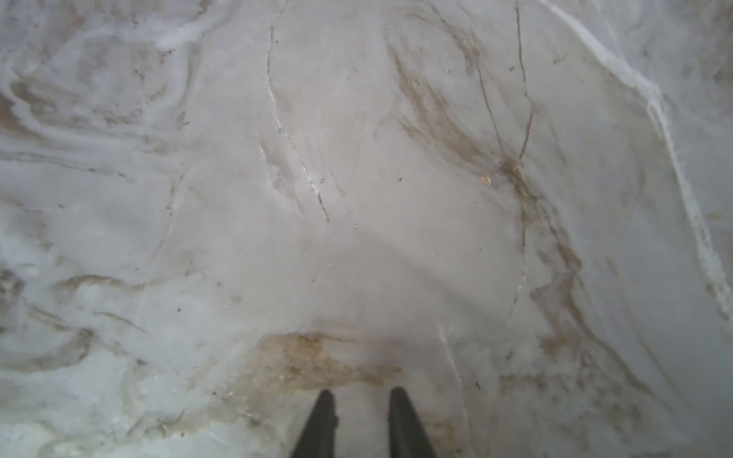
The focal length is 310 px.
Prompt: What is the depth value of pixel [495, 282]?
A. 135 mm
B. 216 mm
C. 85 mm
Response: A.

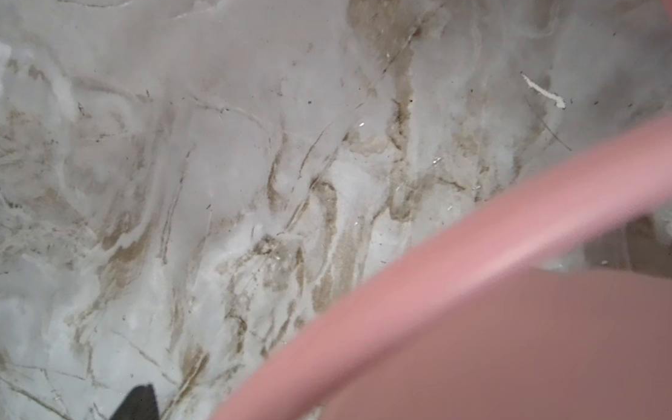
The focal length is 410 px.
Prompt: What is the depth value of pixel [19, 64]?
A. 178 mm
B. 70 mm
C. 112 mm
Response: A.

